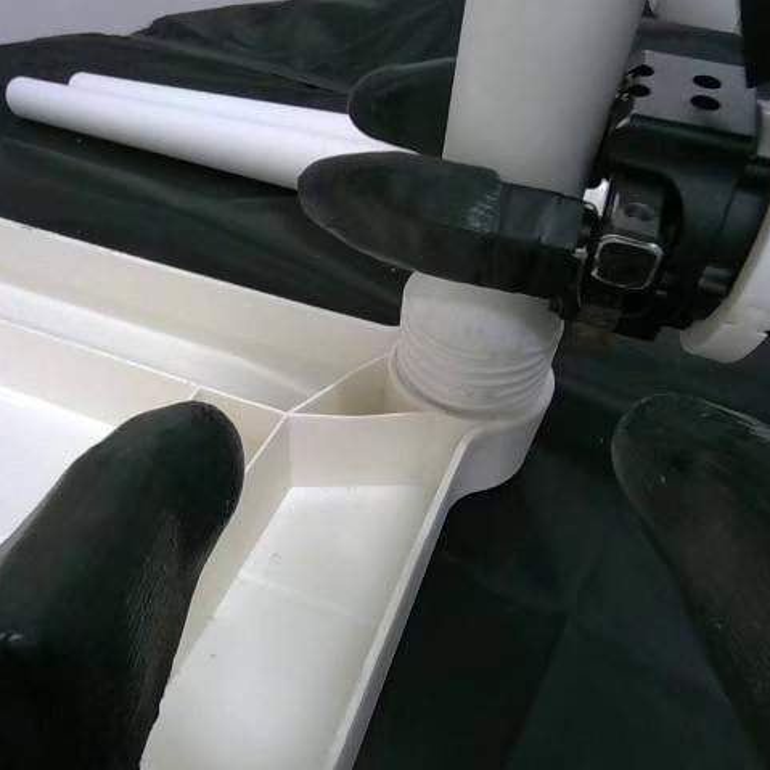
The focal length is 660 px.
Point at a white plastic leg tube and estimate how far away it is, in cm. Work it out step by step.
Position in the image: (266, 151)
Endpoints: (185, 159), (194, 111)
Size in pixels = √((194 - 185)² + (159 - 111)²) = 49 px
Real size ≈ 3.5 cm
Depth = focal length × real size / size in pixels = 660 × 3.5 / 49 = 47.1 cm
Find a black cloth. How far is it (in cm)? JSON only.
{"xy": [548, 653], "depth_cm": 21.3}
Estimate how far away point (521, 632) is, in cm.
21.8
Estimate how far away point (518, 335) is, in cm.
20.8
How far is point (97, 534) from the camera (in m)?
0.06
